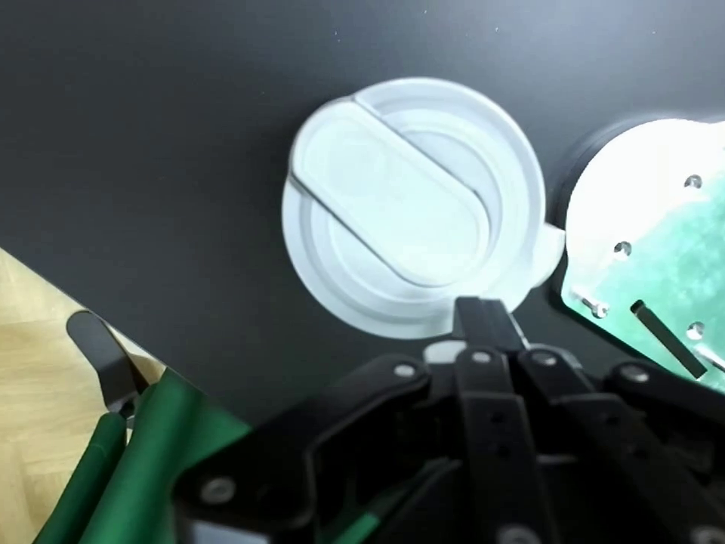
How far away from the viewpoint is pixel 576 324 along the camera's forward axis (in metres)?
0.452

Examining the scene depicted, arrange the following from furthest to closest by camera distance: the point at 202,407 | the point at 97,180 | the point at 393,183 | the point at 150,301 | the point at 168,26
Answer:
the point at 202,407
the point at 150,301
the point at 97,180
the point at 168,26
the point at 393,183

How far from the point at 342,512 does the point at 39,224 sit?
0.381 metres

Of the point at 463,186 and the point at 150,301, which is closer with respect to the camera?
the point at 463,186

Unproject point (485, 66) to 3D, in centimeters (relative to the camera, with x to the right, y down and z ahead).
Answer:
(8.7, -14.5, 39.0)

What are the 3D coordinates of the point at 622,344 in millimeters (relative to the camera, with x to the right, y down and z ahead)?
(219, 62, 460)

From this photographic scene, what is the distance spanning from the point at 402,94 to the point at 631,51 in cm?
30.7

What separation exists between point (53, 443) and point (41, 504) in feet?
0.553

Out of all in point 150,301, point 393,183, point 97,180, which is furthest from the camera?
point 150,301

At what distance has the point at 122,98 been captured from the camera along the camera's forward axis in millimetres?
381

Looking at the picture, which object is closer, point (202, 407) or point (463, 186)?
point (463, 186)

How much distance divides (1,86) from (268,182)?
181 millimetres

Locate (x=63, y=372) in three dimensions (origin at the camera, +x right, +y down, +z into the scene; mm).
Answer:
(-641, 215, 1213)

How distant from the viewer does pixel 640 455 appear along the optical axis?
0.285 feet

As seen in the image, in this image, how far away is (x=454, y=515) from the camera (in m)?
0.083

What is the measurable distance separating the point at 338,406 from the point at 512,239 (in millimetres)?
102

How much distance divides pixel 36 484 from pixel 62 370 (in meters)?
0.300

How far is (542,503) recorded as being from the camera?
0.242 ft

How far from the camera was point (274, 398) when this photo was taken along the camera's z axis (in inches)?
17.98

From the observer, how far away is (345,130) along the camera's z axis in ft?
0.543

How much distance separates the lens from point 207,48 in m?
0.375

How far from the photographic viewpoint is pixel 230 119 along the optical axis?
1.275ft

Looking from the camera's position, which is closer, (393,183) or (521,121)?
(393,183)
